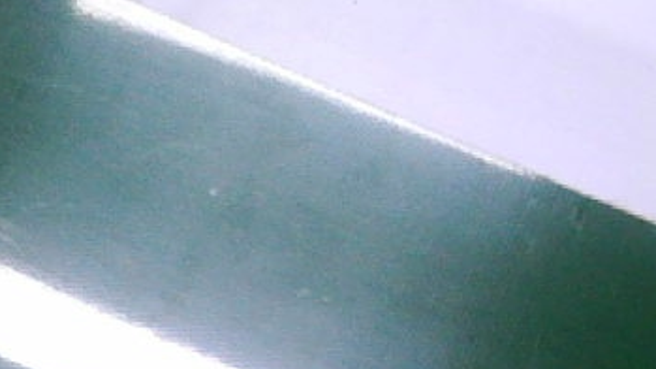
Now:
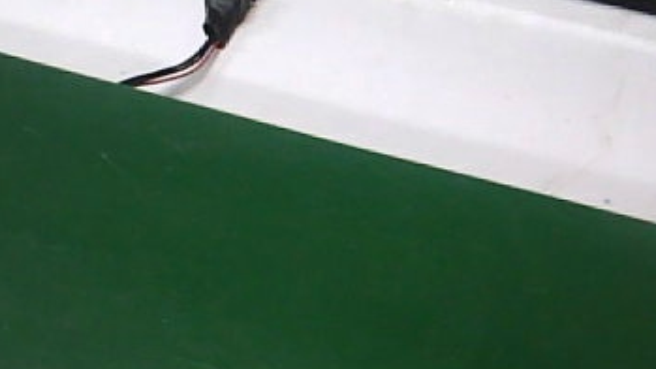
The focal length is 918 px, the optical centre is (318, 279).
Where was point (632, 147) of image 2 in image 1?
out of view
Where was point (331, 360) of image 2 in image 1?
out of view
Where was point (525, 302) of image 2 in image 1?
out of view
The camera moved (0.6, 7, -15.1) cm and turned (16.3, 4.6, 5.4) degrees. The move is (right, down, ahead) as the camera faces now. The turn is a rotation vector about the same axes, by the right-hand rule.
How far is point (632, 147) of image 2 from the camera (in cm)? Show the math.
In image 1: out of view, so can't triangulate
Depth by eye: about 40.5 cm
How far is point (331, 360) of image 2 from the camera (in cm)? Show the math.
In image 1: out of view, so can't triangulate
Depth by eye: about 28.4 cm
